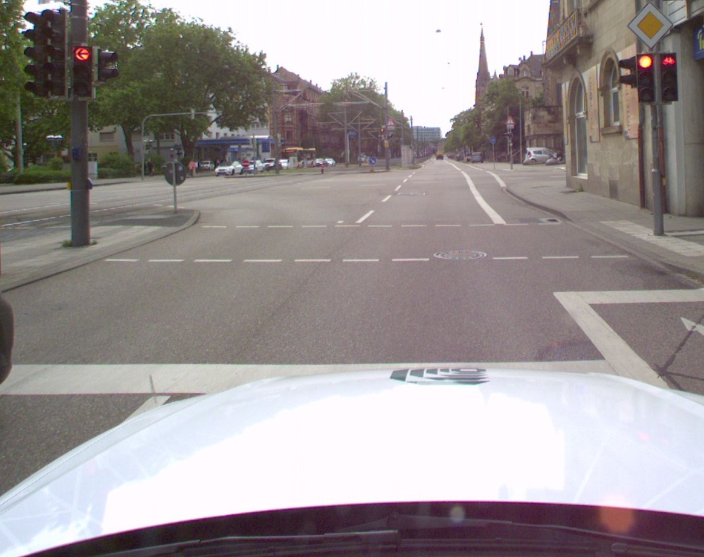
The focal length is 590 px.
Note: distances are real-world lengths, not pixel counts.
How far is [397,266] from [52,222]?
33.8ft

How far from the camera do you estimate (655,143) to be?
1174 centimetres

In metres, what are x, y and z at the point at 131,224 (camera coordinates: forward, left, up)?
(13.02, 4.55, 1.20)

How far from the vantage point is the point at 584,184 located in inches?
711

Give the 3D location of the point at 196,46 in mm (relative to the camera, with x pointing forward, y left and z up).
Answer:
(66073, 17821, 26044)

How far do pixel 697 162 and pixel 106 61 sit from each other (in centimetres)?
1121

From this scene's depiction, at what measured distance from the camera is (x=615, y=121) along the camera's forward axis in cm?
1507

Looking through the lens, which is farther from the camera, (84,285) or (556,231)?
(556,231)

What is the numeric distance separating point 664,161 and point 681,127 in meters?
0.86

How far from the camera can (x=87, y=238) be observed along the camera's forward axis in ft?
33.8

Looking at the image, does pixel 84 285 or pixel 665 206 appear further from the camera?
pixel 665 206

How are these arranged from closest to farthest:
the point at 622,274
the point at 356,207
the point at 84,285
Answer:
the point at 622,274, the point at 84,285, the point at 356,207

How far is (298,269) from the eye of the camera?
7.81m

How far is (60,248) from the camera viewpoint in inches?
399

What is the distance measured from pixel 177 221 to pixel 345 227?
3.83 meters

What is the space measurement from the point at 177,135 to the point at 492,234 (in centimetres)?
7392

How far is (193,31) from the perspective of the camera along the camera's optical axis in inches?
2539

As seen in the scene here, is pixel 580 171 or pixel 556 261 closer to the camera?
pixel 556 261

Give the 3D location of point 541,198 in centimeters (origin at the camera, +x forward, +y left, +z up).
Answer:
(1787, -596, 241)

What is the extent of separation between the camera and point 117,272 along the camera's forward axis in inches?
319

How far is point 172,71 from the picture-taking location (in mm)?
76502

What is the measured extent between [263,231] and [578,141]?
513 inches

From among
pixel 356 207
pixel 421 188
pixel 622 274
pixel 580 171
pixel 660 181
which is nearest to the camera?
pixel 622 274
